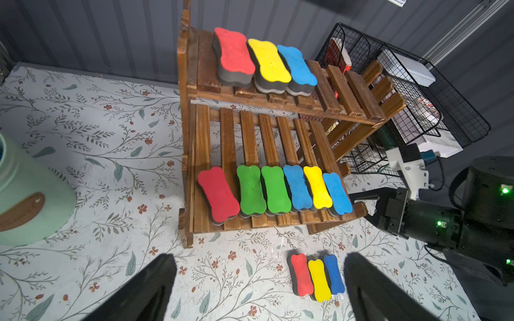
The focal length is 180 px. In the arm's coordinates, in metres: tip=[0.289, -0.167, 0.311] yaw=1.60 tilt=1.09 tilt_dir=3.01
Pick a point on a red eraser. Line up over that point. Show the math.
Red eraser: pixel (218, 194)
Where the gripper would land: (208, 282)
Error right in the image: about -0.014 m, after correcting for the viewing angle (in raw pixels, the point is right of the landing spot)
Error up in the image: about 0.087 m
Image right, in the arm's axes = (cos(yaw), sin(yaw)) = (cos(1.60), sin(1.60)) = (-0.029, 1.000)
Image up, in the arm's axes = (-sin(yaw), cos(yaw)) = (-1.000, -0.029)
Move = error right * image right + error up * image up = -0.014 * (-0.029, 1.000) + 0.087 * (-1.000, -0.029) = (-0.087, -0.017) m
Goal = tip + move = (0.289, -0.167) + (-0.087, -0.017) = (0.202, -0.184) m
Length of the move = sqrt((-0.087)^2 + (-0.017)^2) = 0.089 m
Lined up before the move (within 0.02 m)? 0.089 >= 0.02, so no
